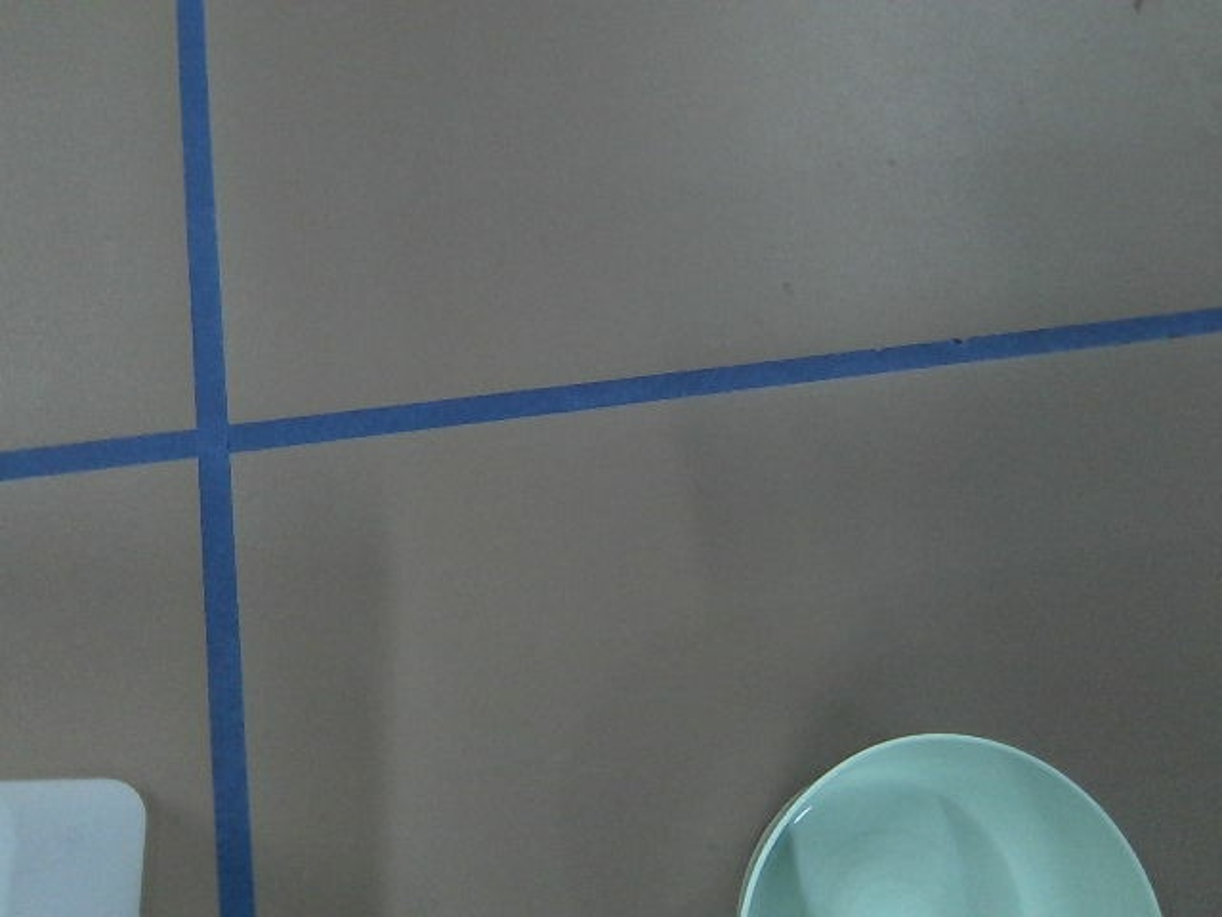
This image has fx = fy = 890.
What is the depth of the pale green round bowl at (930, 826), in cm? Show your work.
Physical size: about 9.9 cm
Opposite edges: (772, 825), (1114, 825)
Apparent size = 1114 - 772 = 342 px
Distance from the camera = focal length * physical size / apparent size = 890 * 9.9 / 342 = 25.8 cm
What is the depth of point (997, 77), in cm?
35.4
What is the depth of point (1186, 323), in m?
0.334
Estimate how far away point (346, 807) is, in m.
0.263
